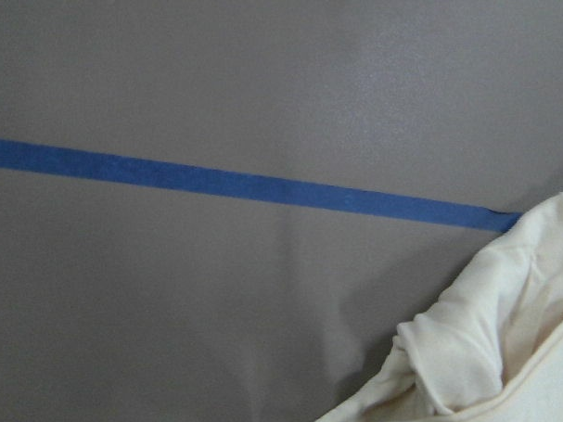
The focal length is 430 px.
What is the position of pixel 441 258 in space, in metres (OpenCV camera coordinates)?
(0.066, 0.020, 0.178)

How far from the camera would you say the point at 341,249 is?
17.0 centimetres

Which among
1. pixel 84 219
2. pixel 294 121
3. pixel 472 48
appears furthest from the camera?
pixel 472 48

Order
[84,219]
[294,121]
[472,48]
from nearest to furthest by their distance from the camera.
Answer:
[84,219] → [294,121] → [472,48]

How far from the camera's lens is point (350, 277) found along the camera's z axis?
0.17 metres

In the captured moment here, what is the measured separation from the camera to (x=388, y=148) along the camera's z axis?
0.18 meters

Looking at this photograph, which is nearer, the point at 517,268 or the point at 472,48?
the point at 517,268

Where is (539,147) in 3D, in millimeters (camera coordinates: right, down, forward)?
(120, -30, 199)

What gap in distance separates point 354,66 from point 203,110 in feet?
0.22

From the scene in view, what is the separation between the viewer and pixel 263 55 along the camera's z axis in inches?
6.92

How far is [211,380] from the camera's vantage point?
6.02 inches

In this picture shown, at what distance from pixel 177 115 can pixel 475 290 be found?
0.13 metres

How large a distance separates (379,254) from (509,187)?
2.80 inches

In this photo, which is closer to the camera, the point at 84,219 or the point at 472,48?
the point at 84,219

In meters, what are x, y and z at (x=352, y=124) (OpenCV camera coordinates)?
(0.030, -0.036, 0.179)

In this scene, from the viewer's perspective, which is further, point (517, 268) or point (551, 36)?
point (551, 36)

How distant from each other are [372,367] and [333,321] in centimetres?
2.4

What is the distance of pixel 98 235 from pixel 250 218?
5.4 centimetres

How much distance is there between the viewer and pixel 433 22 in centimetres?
19.7

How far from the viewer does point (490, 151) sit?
0.19 meters

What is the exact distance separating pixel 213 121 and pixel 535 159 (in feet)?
0.48

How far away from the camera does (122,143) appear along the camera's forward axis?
6.22 inches

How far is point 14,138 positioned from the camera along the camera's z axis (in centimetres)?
15.0
